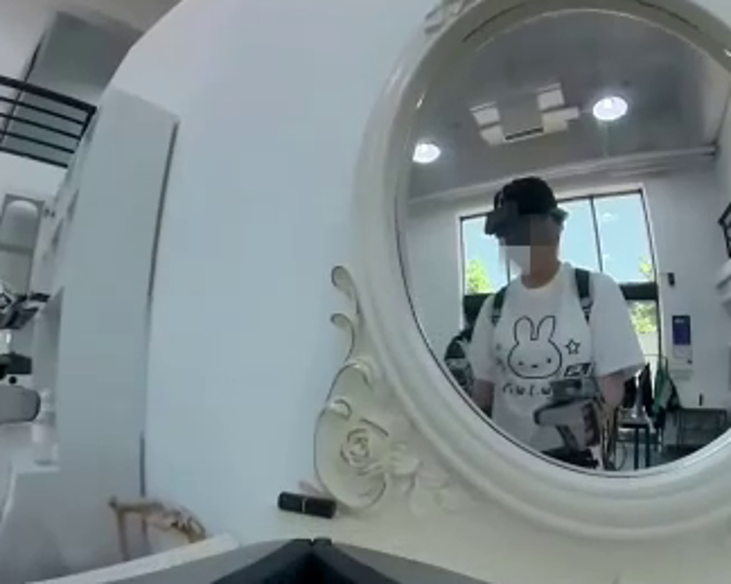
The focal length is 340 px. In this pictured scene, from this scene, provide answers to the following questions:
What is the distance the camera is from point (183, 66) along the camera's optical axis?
1.167 metres

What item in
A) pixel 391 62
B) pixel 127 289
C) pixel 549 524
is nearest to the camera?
pixel 549 524

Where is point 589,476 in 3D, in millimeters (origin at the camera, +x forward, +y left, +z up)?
(248, -204, -150)

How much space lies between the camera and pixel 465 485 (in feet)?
0.982

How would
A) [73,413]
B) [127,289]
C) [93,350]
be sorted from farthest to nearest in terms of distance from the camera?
[127,289] > [93,350] > [73,413]

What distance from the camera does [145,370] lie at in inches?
32.95

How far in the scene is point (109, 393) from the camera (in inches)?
29.02

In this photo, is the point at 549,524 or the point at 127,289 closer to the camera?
the point at 549,524

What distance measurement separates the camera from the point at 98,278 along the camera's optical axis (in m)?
0.770

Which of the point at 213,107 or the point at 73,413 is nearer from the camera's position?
the point at 73,413

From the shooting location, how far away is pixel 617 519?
0.212 m

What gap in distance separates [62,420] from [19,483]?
0.200 meters

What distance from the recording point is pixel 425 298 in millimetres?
396

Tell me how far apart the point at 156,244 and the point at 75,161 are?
0.640 m

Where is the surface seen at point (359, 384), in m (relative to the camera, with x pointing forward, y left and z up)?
(0.391, 0.005, -0.108)

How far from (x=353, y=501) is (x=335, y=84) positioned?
68.2cm

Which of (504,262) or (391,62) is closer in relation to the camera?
(504,262)

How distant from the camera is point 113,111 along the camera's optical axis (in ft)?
2.808

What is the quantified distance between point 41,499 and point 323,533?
812 millimetres

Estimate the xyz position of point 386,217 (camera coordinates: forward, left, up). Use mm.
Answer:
(418, -26, 90)

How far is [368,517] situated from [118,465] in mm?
809

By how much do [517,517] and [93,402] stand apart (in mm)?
972

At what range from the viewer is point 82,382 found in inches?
26.88
